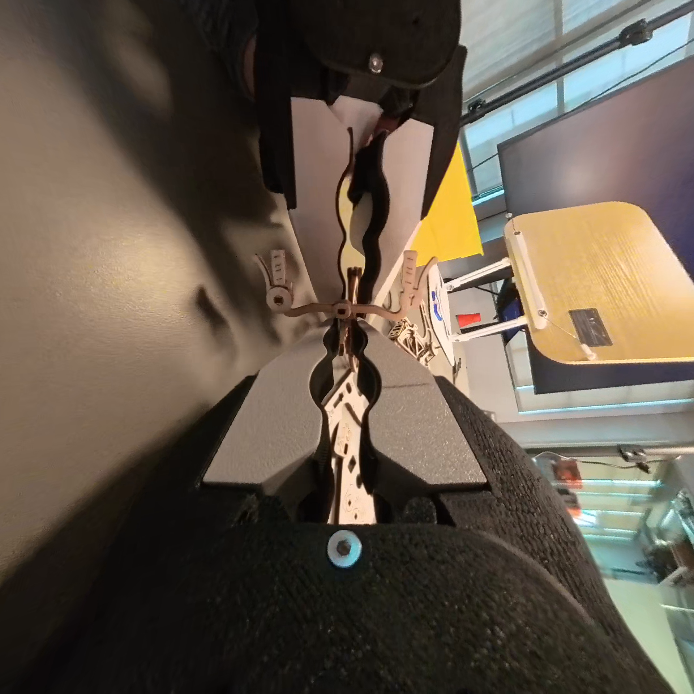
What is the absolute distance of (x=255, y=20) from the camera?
0.453 ft

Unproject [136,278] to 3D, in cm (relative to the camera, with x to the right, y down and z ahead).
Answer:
(-7.2, -2.3, 10.0)

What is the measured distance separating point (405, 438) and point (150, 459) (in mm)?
81

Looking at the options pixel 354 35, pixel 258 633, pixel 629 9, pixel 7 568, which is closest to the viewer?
pixel 258 633

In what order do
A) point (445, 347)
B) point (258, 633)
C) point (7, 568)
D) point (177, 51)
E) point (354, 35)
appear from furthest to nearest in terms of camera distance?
point (445, 347), point (177, 51), point (354, 35), point (7, 568), point (258, 633)

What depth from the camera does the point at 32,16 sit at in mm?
89

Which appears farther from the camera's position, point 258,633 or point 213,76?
point 213,76

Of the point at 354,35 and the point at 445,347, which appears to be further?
the point at 445,347

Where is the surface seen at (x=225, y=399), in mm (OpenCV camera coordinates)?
(-36, 16, 87)

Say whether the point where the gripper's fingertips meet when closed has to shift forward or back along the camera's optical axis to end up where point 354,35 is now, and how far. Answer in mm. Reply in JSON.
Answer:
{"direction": "back", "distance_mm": 42}

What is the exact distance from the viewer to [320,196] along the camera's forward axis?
0.129 m

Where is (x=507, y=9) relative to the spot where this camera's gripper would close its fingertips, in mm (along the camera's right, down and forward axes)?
(1009, -2112, 1679)

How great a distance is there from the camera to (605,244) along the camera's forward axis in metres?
0.522

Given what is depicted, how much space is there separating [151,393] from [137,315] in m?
0.027

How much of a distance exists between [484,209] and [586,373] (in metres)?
1.650

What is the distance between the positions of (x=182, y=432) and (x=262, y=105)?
12.8 centimetres

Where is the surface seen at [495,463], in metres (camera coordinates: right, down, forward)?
(0.035, 0.027, 0.068)

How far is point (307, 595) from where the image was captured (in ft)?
0.147

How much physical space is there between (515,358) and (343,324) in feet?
14.769

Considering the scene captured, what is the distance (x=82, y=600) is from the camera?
0.242 feet

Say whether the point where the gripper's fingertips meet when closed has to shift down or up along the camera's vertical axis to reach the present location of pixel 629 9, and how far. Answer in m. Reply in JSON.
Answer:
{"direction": "up", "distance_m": 2.005}

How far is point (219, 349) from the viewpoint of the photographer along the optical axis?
12.4 centimetres

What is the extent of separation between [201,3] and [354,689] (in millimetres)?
241

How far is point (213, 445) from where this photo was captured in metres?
0.073

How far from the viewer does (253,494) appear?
0.063 m

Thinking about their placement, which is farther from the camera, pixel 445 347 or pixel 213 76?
pixel 445 347

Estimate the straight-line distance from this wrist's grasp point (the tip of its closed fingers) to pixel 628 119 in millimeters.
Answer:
1537
